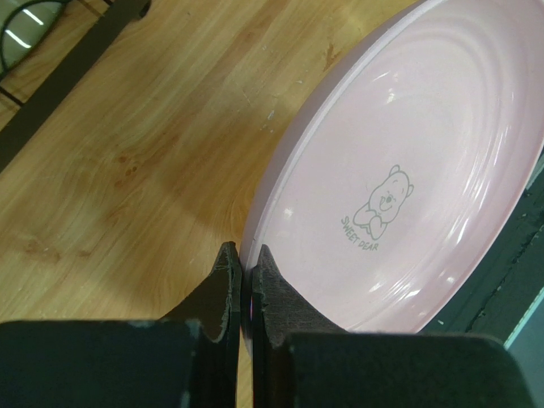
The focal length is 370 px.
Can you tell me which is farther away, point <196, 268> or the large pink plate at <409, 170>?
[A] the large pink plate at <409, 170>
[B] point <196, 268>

[B] point <196, 268>

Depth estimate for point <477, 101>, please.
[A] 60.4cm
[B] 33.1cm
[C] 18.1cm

[C] 18.1cm

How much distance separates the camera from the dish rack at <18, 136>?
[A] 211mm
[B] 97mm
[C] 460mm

[A] 211mm

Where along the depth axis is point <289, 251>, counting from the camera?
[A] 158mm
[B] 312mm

[A] 158mm

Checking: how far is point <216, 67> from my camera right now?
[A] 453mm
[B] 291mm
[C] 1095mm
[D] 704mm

[B] 291mm

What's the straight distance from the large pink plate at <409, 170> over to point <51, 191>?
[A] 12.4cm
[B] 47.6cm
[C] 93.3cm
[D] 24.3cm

[D] 24.3cm

